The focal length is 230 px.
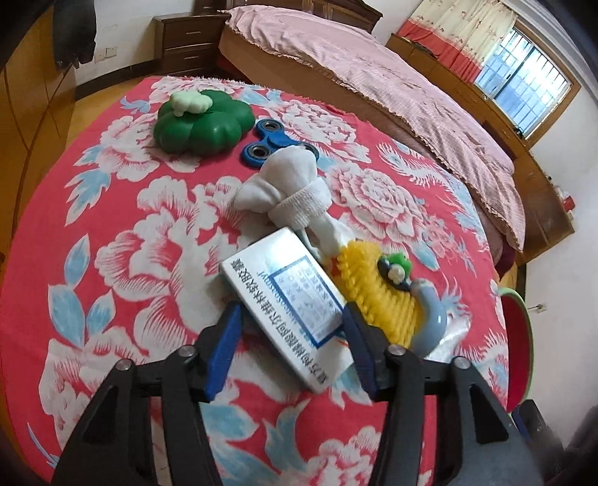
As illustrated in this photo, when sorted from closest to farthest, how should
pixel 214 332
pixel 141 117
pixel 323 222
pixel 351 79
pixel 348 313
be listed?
1. pixel 214 332
2. pixel 348 313
3. pixel 323 222
4. pixel 141 117
5. pixel 351 79

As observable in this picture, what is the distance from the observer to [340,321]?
12.3cm

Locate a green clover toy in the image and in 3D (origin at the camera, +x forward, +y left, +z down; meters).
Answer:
[202, 123], at (0.155, 0.076, -0.099)

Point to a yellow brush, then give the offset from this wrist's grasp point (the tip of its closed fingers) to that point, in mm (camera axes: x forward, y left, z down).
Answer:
(373, 299), offset (-5, -45, -5)

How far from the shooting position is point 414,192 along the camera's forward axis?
246 millimetres

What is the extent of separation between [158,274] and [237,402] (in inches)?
3.46

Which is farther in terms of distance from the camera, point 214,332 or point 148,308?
point 148,308

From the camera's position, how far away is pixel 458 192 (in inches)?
11.97

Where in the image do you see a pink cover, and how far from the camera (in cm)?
(373, 75), 67.9 cm

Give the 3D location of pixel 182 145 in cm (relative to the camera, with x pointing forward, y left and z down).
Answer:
(15.6, 9.2, -8.3)

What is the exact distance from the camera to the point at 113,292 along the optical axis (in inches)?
4.17

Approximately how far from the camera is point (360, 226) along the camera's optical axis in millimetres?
188

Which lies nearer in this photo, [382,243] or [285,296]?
[285,296]

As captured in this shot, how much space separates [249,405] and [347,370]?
0.064m

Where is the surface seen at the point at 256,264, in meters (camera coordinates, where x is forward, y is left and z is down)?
(0.122, 0.021, 0.009)

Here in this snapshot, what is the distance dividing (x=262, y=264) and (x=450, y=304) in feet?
0.605

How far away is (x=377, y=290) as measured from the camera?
129mm

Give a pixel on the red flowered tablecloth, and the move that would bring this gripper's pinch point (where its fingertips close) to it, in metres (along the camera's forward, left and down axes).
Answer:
(111, 232), offset (-0.010, 0.127, -0.045)

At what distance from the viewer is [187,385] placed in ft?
0.193

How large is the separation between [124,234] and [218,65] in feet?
5.378

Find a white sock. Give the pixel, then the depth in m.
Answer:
(292,190), 0.132 m

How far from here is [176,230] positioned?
138 mm

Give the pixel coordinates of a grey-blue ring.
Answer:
(433, 318)
